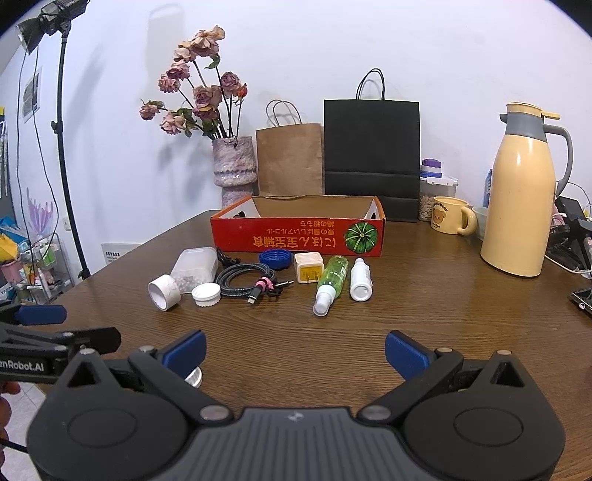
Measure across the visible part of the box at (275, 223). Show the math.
Actual size: about 32.7 cm
Edge pixels: (210, 222), (384, 226)
Size in pixels = sqrt((384 - 210)^2 + (226 - 222)^2) = 174 px
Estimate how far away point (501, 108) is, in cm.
56.6
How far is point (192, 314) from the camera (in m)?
0.34
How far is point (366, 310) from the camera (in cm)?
33.7
